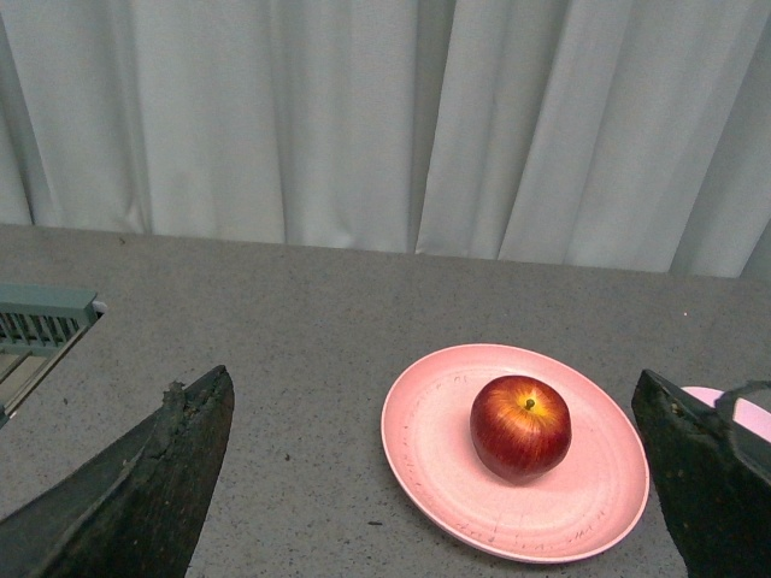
Could a parallel gripper set to 11 cm close around the pink plate near <582, 506>? Return a boolean. -> false
Could a parallel gripper set to 5 cm close around the apple? Return a boolean. -> false
Give me the depth of the apple. Answer in a sentence. -> The apple has a depth from the camera of 36.9 cm.
how far is it the apple near <521, 418> to the pink plate near <582, 506>
Answer in a sentence. -> The vector from the apple near <521, 418> to the pink plate near <582, 506> has a length of 9.3 cm.
How much distance separates the camera from the pink plate near <582, 506>? Answer in a sentence. -> The distance between the lens and the pink plate near <582, 506> is 38.3 cm.
